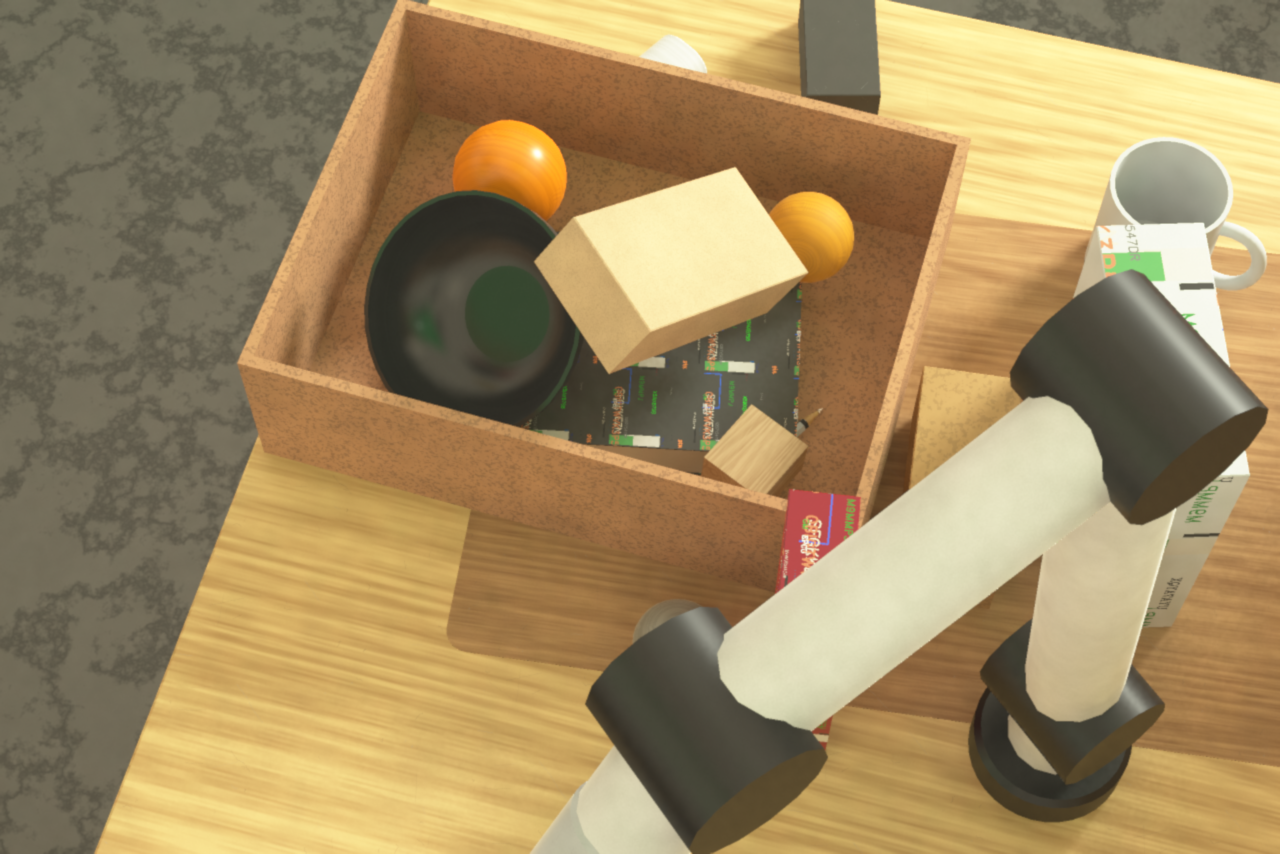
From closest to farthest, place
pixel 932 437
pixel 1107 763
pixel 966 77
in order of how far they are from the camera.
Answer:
pixel 1107 763 < pixel 932 437 < pixel 966 77

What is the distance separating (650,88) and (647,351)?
23.9 cm

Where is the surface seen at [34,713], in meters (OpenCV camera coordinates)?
(-0.609, 0.288, 2.323)

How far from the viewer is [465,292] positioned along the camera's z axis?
60.20 inches

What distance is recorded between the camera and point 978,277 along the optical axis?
1.612 metres

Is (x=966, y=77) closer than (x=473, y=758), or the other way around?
(x=473, y=758)

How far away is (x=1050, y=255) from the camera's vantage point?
1.620 meters

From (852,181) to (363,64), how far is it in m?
1.239

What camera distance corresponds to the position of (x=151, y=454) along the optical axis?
2.462 meters

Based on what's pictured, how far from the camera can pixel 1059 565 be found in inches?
44.32

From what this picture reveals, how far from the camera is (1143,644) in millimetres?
1481

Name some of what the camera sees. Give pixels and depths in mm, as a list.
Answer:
- box [840, 53]: 1646 mm

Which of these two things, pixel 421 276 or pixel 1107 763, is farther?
pixel 421 276

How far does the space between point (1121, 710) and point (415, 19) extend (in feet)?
2.190

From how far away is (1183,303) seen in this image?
1351 mm

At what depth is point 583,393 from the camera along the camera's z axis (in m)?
1.522

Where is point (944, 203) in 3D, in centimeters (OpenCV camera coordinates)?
(19.8, -14.5, 149.7)

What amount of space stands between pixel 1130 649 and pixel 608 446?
1.348 feet
